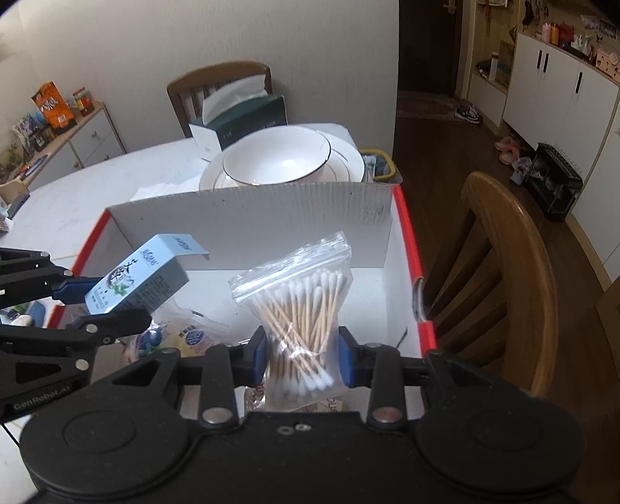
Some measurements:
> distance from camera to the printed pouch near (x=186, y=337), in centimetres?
About 21.9 centimetres.
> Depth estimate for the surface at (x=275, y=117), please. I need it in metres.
That's 0.447 metres.
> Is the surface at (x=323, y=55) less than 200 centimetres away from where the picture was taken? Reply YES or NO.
YES.
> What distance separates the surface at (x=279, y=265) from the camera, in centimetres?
Depth: 16.2 centimetres.
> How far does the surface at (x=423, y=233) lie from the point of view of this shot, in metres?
It's roughly 1.287 metres from the lens.
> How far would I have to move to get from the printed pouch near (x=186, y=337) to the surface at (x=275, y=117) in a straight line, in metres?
It comes to 0.390 metres.
